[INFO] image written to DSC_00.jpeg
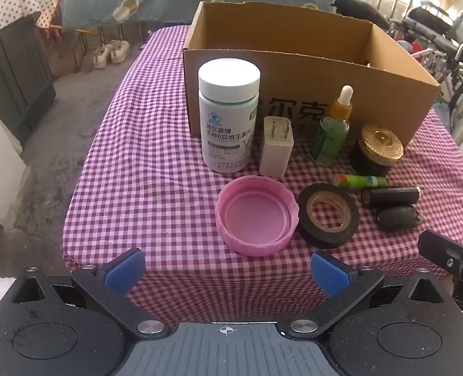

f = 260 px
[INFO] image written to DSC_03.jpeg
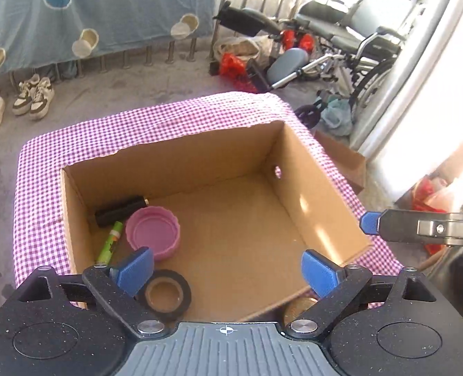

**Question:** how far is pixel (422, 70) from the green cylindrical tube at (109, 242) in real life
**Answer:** approx. 1194 mm

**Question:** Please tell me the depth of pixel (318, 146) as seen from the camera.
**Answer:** approx. 486 mm

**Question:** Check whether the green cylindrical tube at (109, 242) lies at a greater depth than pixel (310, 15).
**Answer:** no

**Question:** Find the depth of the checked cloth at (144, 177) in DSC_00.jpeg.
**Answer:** approx. 254 mm

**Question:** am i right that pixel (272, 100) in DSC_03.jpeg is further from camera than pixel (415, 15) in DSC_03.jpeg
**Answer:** no

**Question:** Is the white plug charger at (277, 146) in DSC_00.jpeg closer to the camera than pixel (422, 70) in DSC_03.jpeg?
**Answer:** yes

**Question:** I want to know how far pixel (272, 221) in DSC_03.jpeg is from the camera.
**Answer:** approx. 365 mm

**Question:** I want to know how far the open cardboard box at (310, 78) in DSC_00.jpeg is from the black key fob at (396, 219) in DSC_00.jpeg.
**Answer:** approx. 166 mm

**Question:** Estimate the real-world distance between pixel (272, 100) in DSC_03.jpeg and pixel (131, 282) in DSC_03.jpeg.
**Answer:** approx. 523 mm

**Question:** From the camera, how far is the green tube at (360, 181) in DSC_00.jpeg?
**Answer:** approx. 249 mm

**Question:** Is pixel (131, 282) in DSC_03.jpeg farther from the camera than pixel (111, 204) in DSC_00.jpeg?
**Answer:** no

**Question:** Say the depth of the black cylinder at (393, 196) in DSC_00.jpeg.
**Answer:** approx. 234 mm

